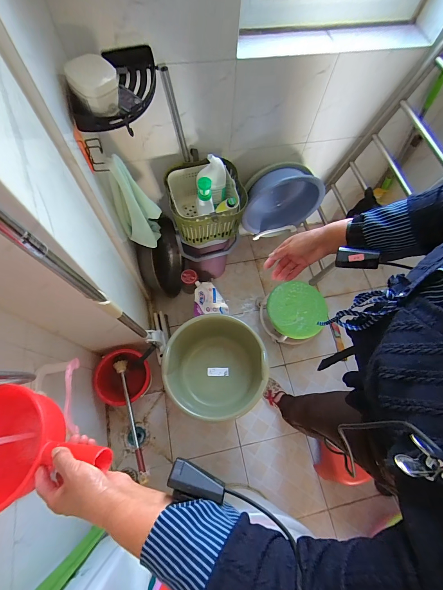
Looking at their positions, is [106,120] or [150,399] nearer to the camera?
[106,120]

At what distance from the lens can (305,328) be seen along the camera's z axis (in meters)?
1.172

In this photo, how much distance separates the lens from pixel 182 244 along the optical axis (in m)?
1.099

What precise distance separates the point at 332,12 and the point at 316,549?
1.306m

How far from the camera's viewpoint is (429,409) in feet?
0.706

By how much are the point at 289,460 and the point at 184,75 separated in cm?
144.4

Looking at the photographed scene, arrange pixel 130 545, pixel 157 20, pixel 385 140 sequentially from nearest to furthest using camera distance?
pixel 130 545 → pixel 157 20 → pixel 385 140

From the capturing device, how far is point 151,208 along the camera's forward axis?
3.066 ft

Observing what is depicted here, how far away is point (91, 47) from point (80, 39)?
0.035 m

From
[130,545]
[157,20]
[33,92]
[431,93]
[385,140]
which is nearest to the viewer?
[130,545]

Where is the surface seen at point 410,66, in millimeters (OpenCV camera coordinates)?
(623, -755, 888)

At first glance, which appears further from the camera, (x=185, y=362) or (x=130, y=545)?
(x=185, y=362)

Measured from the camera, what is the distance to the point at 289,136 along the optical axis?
1018 millimetres

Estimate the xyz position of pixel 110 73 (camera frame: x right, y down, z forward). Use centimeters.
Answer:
(-24.0, -48.0, 58.1)

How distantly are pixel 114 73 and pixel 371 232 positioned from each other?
2.072 ft

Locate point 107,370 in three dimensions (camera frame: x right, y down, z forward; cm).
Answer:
(-46.8, 30.8, 110.0)

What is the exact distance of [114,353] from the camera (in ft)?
3.701

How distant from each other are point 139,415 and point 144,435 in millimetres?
88

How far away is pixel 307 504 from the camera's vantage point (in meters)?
1.088

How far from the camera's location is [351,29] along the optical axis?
879 millimetres

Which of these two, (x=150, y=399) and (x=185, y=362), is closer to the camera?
(x=185, y=362)

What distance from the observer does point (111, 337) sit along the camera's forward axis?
1.065 meters

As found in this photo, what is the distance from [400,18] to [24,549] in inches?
72.06
